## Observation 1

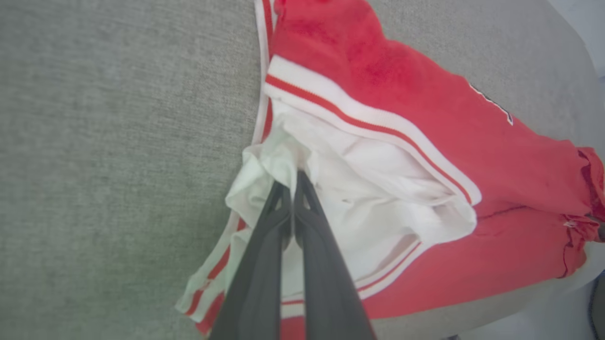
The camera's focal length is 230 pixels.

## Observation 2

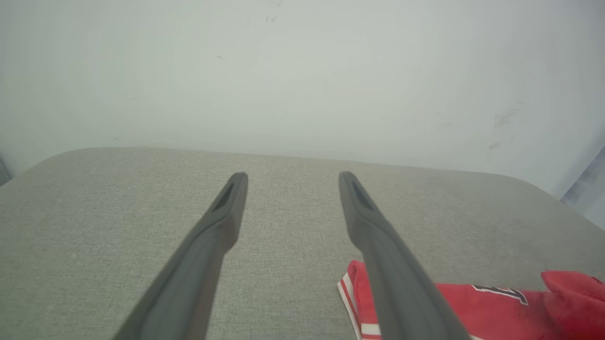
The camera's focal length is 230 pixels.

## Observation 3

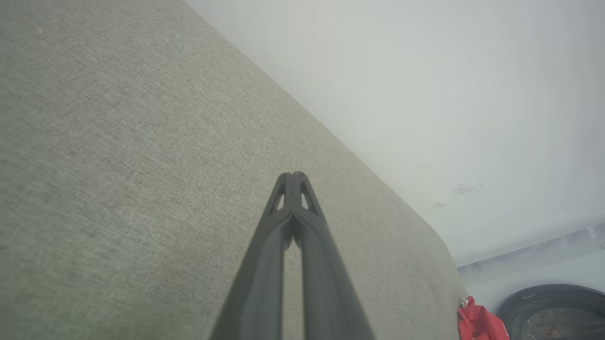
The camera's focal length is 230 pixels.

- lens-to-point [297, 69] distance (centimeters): 57.9
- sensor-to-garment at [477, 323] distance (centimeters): 40.9
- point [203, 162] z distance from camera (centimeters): 20.2
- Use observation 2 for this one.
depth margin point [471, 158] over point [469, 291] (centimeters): 50.2
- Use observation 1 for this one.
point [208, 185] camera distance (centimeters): 10.6
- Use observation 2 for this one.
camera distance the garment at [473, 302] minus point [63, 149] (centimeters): -36.2
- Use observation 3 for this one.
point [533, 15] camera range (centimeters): 47.0
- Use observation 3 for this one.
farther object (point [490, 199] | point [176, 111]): point [490, 199]
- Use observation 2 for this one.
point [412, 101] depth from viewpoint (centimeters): 63.6
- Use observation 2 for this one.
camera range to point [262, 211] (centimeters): 32.4
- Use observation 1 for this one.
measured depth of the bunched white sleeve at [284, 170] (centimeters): 9.9
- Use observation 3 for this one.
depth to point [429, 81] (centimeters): 57.5
